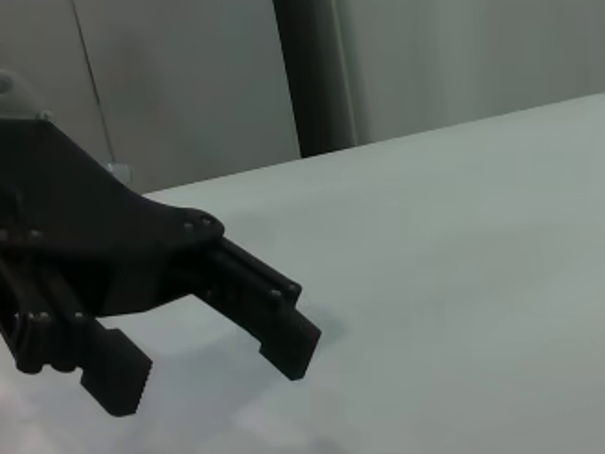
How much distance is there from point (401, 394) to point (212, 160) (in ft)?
4.79

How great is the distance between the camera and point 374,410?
47.4 cm

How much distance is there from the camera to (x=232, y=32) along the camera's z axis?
1.87 metres

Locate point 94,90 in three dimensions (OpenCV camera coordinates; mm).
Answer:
(-331, -219, 1835)

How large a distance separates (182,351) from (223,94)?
1374 mm

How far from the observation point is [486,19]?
54.84 inches

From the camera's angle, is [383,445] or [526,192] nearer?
[383,445]

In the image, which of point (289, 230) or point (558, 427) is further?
point (289, 230)

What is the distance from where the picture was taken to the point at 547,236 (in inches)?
24.11

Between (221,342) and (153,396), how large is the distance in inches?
2.02

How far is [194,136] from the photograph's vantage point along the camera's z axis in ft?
6.21

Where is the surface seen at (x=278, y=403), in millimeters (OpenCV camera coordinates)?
(-10, 77, 491)

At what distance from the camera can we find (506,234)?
2.047ft

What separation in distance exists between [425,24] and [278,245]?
98.0 cm

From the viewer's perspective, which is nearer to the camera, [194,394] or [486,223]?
[194,394]

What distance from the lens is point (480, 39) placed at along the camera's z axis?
1424mm

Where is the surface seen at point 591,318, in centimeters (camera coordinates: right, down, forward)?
(13.6, 4.4, 51.7)

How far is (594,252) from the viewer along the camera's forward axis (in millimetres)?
583

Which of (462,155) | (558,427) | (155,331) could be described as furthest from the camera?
(462,155)

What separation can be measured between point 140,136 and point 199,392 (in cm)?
139.4

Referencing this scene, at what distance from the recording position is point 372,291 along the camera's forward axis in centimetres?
58.1

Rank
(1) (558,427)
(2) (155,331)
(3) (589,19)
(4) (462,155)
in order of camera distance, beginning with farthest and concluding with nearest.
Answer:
(3) (589,19), (4) (462,155), (2) (155,331), (1) (558,427)
